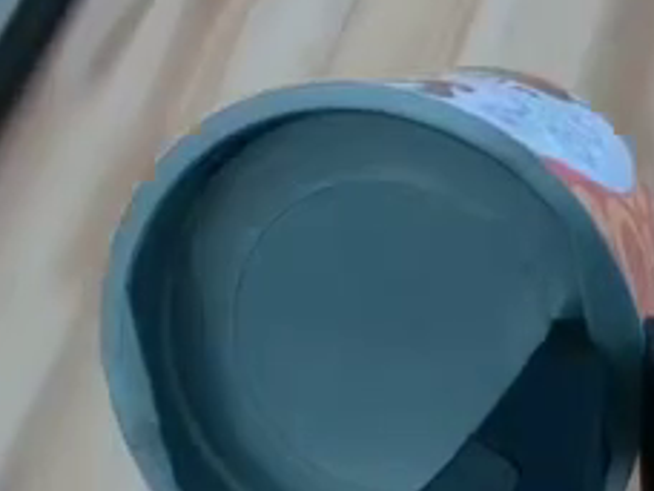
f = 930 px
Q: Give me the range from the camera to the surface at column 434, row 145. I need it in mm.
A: 110 millimeters or so.
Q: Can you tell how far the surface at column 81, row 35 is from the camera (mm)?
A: 597 millimeters, roughly.
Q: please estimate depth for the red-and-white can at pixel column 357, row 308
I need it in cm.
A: Somewhere near 11.9 centimeters.
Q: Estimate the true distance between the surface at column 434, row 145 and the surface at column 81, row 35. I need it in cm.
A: I get 52.4 centimeters.
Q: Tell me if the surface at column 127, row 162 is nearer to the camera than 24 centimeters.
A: no
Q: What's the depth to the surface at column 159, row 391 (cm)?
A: Around 12.4 centimeters.
